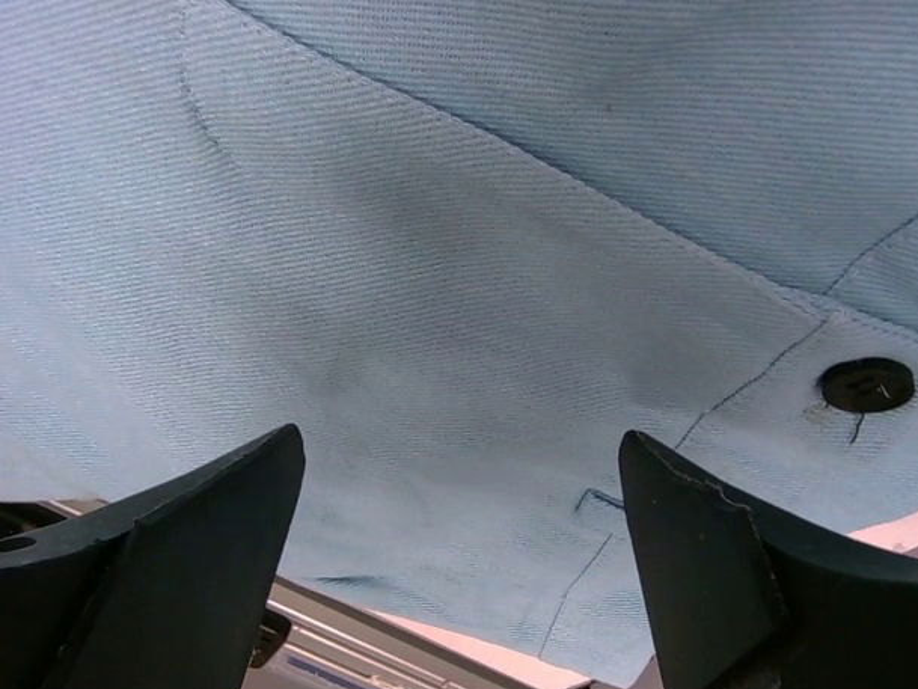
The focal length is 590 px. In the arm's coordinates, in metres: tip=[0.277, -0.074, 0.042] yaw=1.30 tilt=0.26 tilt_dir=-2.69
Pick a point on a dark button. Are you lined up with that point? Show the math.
Dark button: at (867, 385)
Spot straight below the gripper: (475, 376)
Offset right in the picture: about 0.097 m
Offset up in the picture: about 0.016 m
Picture right, in the arm's axes = (cos(yaw), sin(yaw)) = (cos(1.30), sin(1.30)) = (0.267, 0.964)
Picture up, in the arm's axes = (-sin(yaw), cos(yaw)) = (-0.964, 0.267)
Move = offset right * picture right + offset up * picture up = 0.097 * (0.267, 0.964) + 0.016 * (-0.964, 0.267) = (0.010, 0.098) m
Goal = tip + move = (0.277, -0.074) + (0.010, 0.098) = (0.287, 0.024) m
Distance to move = sqrt(0.010^2 + 0.098^2) = 0.099 m
Lined up (within 0.02 m)? 0.099 >= 0.02, so no
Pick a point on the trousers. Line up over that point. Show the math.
Trousers: at (454, 226)
Spot straight below the gripper: (475, 376)
Offset right in the picture: about -0.006 m
Offset up in the picture: about 0.046 m
Picture right, in the arm's axes = (cos(yaw), sin(yaw)) = (cos(1.30), sin(1.30)) = (0.267, 0.964)
Picture up, in the arm's axes = (-sin(yaw), cos(yaw)) = (-0.964, 0.267)
Move = offset right * picture right + offset up * picture up = -0.006 * (0.267, 0.964) + 0.046 * (-0.964, 0.267) = (-0.046, 0.006) m
Goal = tip + move = (0.277, -0.074) + (-0.046, 0.006) = (0.231, -0.068) m
Distance to move = sqrt((-0.046)^2 + 0.006^2) = 0.046 m
Lined up to begin with (within 0.02 m)? 0.046 >= 0.02, so no
